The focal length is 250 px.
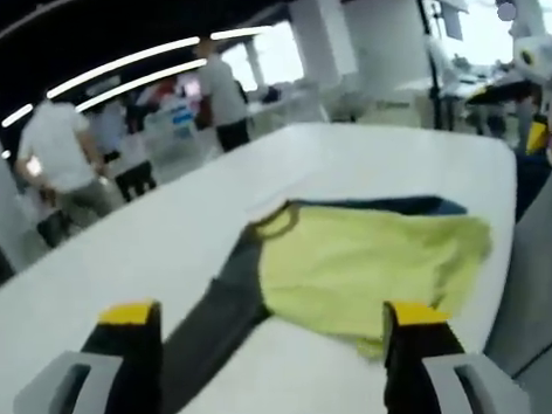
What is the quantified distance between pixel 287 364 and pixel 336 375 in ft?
0.206

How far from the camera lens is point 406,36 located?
10.904 ft

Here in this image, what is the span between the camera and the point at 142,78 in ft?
15.229

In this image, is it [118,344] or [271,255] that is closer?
[118,344]

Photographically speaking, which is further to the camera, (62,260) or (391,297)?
(62,260)

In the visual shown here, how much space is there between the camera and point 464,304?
9.66 inches

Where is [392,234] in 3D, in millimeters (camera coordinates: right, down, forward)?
(203, 48, 400)

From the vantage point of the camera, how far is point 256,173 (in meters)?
0.851

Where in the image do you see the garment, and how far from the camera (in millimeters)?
(365,266), 359 millimeters

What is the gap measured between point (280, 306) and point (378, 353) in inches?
6.01

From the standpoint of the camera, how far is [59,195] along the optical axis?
1307 mm

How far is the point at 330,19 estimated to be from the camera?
11.422 feet

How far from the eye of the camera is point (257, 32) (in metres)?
4.774

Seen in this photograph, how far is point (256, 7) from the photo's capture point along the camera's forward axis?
3.883 metres

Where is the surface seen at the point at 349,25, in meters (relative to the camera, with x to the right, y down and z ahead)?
(1.543, -3.744, 3.986)

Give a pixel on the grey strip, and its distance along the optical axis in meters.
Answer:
(212, 319), 0.343 meters

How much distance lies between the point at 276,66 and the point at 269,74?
291 mm

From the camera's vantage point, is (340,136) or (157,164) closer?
(340,136)

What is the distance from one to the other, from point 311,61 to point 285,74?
0.966 meters
